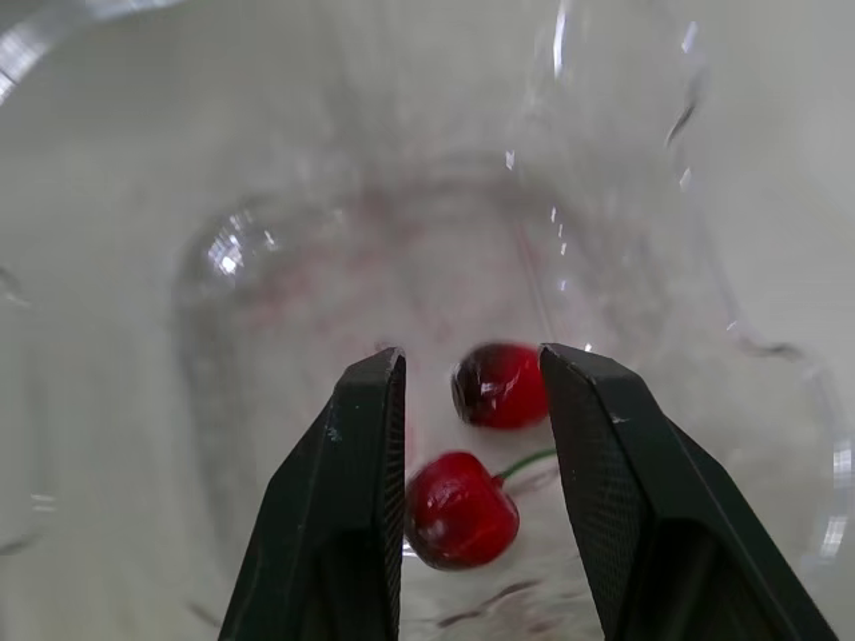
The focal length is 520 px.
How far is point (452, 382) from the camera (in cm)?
16.3
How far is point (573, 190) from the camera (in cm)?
18.8
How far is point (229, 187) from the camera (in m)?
0.182
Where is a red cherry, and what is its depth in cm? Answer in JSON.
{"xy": [461, 521], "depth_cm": 13.5}
